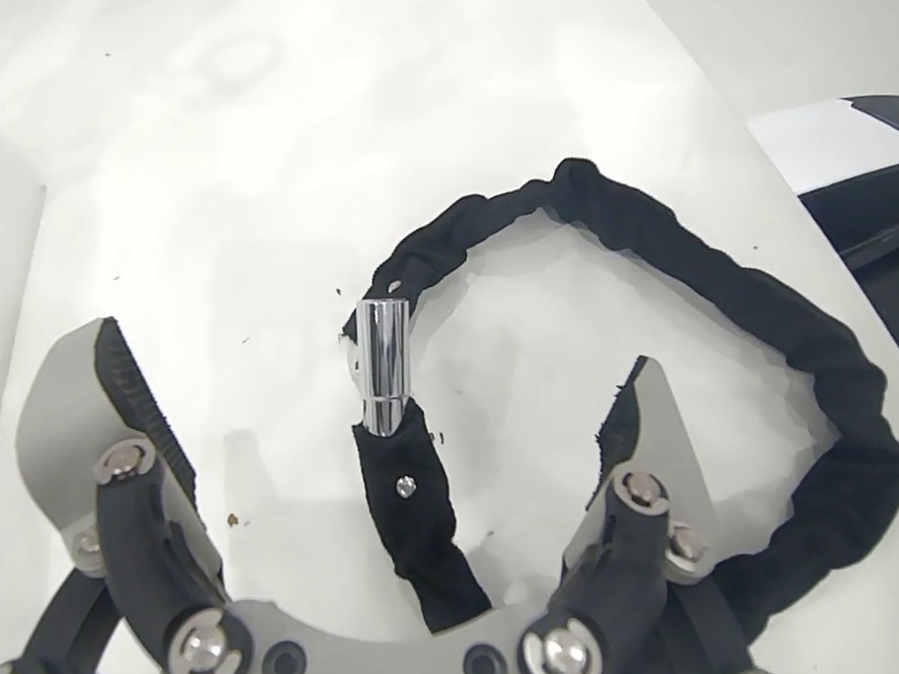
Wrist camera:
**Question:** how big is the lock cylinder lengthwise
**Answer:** 4.8 cm.

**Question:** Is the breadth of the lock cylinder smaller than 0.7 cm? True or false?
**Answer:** False.

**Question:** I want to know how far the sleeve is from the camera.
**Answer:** 17.7 cm.

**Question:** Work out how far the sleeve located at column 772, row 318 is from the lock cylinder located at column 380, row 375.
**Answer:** 15.4 cm.

